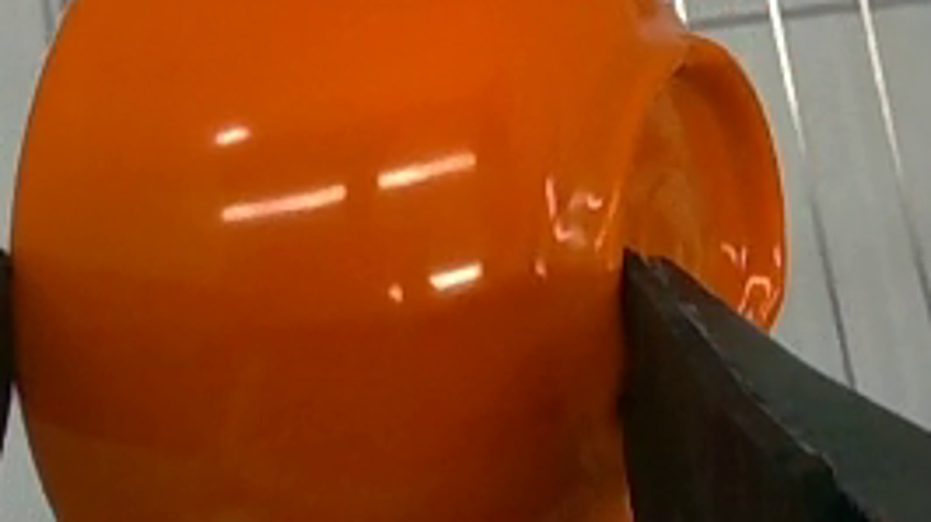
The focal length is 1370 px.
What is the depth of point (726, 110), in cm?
16.9
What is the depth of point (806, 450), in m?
0.093
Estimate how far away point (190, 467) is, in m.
0.134
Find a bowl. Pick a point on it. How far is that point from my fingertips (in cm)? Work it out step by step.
Where the fingertips would meet: pixel (310, 352), depth ≈ 14.8 cm
Bowl: pixel (365, 204), depth ≈ 13.2 cm
Forward = object depth - fingertip depth = 13.2 - 14.8 = -1.6 cm
Right of the fingertips ≈ 0.6 cm
Down from the fingertips ≈ -1.7 cm
Total distance = sqrt(forward^2 + right^2 + down^2) = sqrt((-1.6)^2 + 0.6^2 + (-1.7)^2) = 2.4 cm
